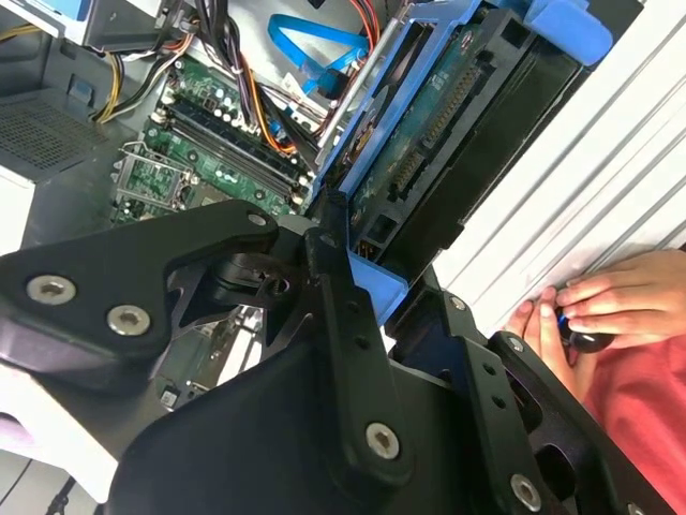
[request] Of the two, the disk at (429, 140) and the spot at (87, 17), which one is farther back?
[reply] The spot at (87, 17) is deeper.
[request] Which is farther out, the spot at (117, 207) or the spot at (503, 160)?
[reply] The spot at (117, 207) is the farther one.
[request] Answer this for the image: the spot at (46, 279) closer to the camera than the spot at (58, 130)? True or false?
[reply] true
